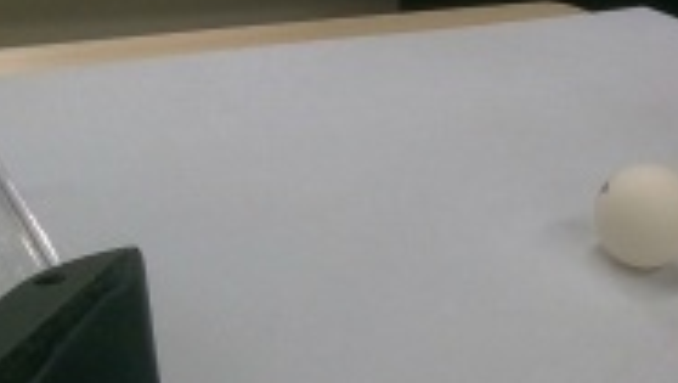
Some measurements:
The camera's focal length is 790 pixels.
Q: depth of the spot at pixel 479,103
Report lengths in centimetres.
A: I'd estimate 44 centimetres.
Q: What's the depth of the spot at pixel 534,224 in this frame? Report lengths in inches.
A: It's 13 inches away.
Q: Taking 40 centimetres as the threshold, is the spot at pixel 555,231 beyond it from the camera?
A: No.
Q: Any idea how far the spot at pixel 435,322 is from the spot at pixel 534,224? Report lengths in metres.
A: Estimated: 0.08 metres.
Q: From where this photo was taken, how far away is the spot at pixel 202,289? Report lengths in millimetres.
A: 268 millimetres.
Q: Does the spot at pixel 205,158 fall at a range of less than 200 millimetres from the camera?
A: No.
